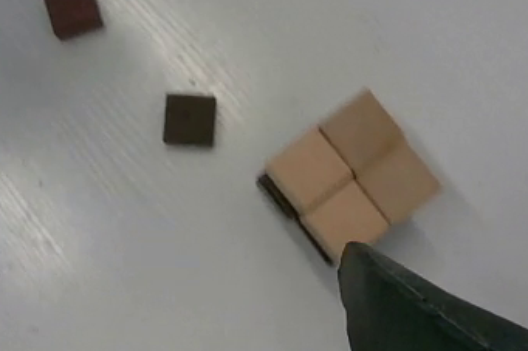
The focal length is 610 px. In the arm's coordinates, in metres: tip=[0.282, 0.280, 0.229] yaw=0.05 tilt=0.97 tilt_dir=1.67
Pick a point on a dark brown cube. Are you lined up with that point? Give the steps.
Dark brown cube: at (73, 6)
Going straight down, the gripper lands at: (211, 243)
Offset right in the picture ≈ -0.082 m
Offset up in the picture ≈ 0.142 m
Picture right, in the arm's axes = (cos(yaw), sin(yaw)) = (cos(0.05), sin(0.05)) = (0.999, 0.050)
Picture up, in the arm's axes = (-sin(yaw), cos(yaw)) = (-0.050, 0.999)
Move = offset right × picture right + offset up × picture up = -0.082 × (0.999, 0.050) + 0.142 × (-0.050, 0.999) = (-0.089, 0.138) m
Goal = tip + move = (0.282, 0.280) + (-0.089, 0.138) = (0.193, 0.418) m
Distance to move = √((-0.089)² + 0.138²) = 0.164 m
Lined up (within 0.02 m)? 0.164 ≥ 0.02, so no
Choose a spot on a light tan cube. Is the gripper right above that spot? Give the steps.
Light tan cube: at (400, 184)
Going straight down, the gripper lands at: (211, 243)
Offset right in the picture ≈ 0.093 m
Offset up in the picture ≈ 0.028 m
Picture right, in the arm's axes = (cos(yaw), sin(yaw)) = (cos(0.05), sin(0.05)) = (0.999, 0.050)
Picture up, in the arm's axes = (-sin(yaw), cos(yaw)) = (-0.050, 0.999)
Move = offset right × picture right + offset up × picture up = 0.093 × (0.999, 0.050) + 0.028 × (-0.050, 0.999) = (0.092, 0.033) m
Goal = tip + move = (0.282, 0.280) + (0.092, 0.033) = (0.374, 0.313) m
Distance to move = √(0.092² + 0.033²) = 0.098 m
Lined up (within 0.02 m)? 0.098 ≥ 0.02, so no
